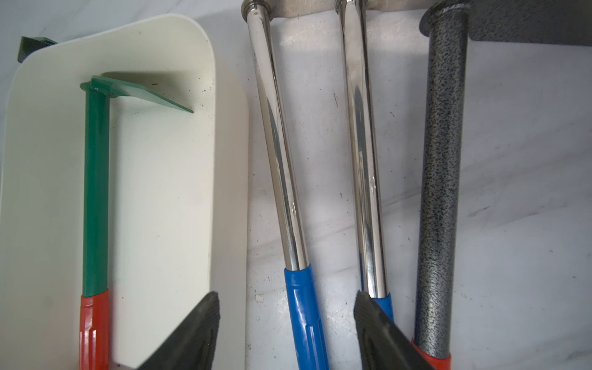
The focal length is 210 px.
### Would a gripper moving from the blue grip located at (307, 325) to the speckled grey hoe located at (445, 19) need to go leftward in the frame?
no

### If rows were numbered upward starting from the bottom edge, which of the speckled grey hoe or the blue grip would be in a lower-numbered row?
the blue grip

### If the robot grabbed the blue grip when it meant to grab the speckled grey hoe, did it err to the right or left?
left

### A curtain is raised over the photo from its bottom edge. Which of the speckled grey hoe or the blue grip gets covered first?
the blue grip

